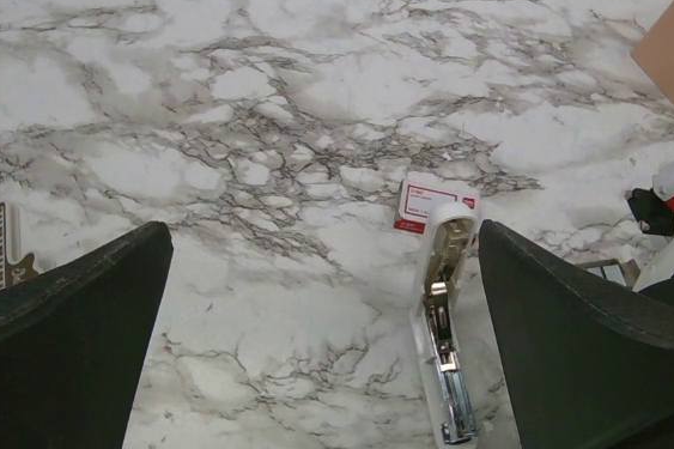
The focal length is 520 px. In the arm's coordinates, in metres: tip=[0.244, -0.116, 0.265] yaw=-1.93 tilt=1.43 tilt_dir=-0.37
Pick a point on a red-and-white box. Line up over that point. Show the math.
Red-and-white box: pixel (419, 196)
Where the gripper would land: (289, 384)
Gap right in the image ≈ 0.098 m
Gap up in the image ≈ 0.145 m
Image right, in the arm's axes = (cos(yaw), sin(yaw)) = (cos(-1.93), sin(-1.93)) = (-0.352, -0.936)
Image up, in the arm's axes = (-sin(yaw), cos(yaw)) = (0.936, -0.352)
Move = gap right * image right + gap up * image up = 0.098 * (-0.352, -0.936) + 0.145 * (0.936, -0.352) = (0.101, -0.143) m
New position = tip + move = (0.244, -0.116) + (0.101, -0.143) = (0.345, -0.259) m
Length of the move = sqrt(0.101^2 + (-0.143)^2) = 0.175 m
Lined up already (within 0.02 m)? 0.175 >= 0.02, so no
